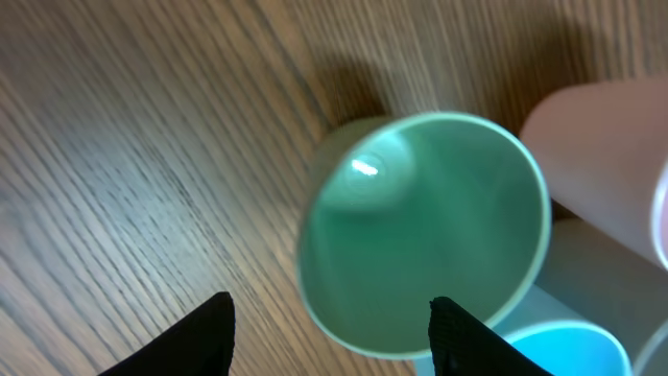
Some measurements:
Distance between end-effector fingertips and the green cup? Around 2.9 inches
